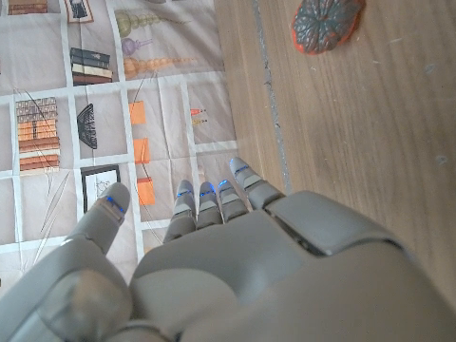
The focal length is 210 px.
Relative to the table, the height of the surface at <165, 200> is 0.206 m.
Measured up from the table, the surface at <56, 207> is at 0.475 m.
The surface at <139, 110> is 0.241 m above the table.
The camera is 0.130 m above the table.
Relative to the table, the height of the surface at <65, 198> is 0.450 m.
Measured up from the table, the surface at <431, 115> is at 0.000 m.
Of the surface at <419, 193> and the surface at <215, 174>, the surface at <419, 193> is lower.
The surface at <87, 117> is 0.376 m above the table.
